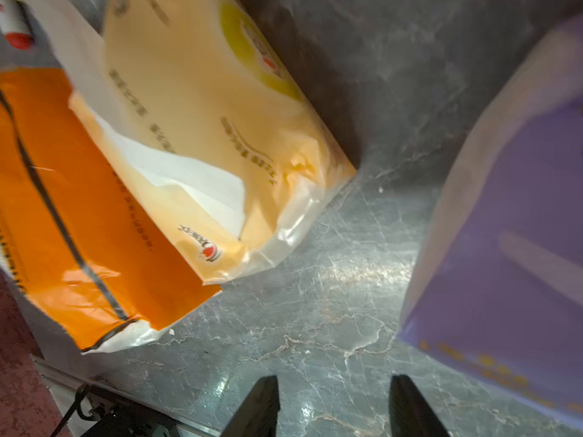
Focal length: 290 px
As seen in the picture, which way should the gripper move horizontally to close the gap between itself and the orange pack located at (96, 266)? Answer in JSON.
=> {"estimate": "left"}
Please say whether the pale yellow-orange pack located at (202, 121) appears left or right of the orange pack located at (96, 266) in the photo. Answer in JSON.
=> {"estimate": "right"}
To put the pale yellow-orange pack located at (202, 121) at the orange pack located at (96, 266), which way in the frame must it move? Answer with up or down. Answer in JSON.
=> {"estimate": "down"}
